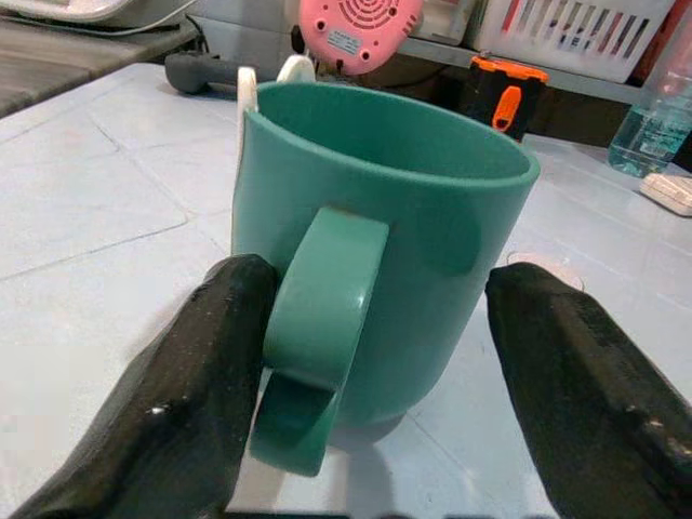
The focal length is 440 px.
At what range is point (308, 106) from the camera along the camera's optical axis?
15.0cm

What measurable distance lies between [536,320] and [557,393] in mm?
13

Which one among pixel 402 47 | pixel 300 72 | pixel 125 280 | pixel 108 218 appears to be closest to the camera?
pixel 300 72

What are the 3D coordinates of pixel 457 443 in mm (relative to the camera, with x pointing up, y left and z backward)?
(-65, -39, -151)

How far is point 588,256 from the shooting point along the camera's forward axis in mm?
305

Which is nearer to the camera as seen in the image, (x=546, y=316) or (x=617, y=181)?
(x=546, y=316)

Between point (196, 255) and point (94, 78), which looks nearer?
point (196, 255)

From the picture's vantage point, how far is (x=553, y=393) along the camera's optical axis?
2.79 inches

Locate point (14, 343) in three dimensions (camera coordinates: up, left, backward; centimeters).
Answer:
(-3.0, 11.5, -15.1)

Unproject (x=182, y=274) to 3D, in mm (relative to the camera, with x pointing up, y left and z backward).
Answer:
(-9, 75, -201)

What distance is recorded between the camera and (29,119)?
0.319 m

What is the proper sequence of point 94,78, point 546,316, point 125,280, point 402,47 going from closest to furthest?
point 546,316
point 125,280
point 94,78
point 402,47

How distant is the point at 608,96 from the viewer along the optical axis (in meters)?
0.584

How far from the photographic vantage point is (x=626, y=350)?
2.51 inches

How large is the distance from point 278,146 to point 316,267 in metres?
0.032

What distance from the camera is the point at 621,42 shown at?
0.552 meters

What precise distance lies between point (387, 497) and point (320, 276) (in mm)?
90

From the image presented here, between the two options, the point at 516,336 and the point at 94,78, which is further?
the point at 94,78

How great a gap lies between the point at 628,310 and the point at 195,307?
0.861 feet

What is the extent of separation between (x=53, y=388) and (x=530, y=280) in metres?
0.145

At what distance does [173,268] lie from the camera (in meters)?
0.203

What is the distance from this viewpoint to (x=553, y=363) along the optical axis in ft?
0.234

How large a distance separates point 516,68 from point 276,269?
48.0cm
